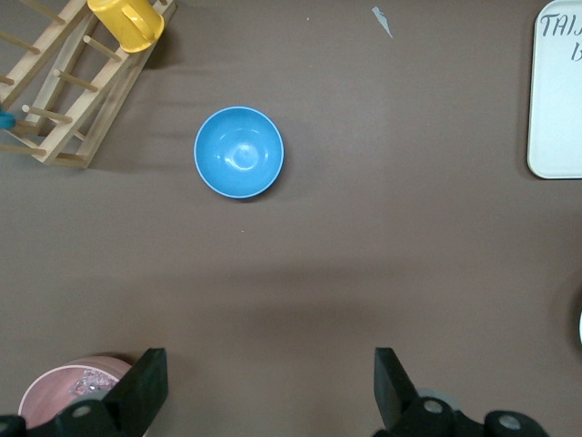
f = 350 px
Tell me the width of the blue bowl in the real world. Answer in cm.
=> 14
Give the depth of the blue bowl relative to the camera. Answer in cm.
=> 56
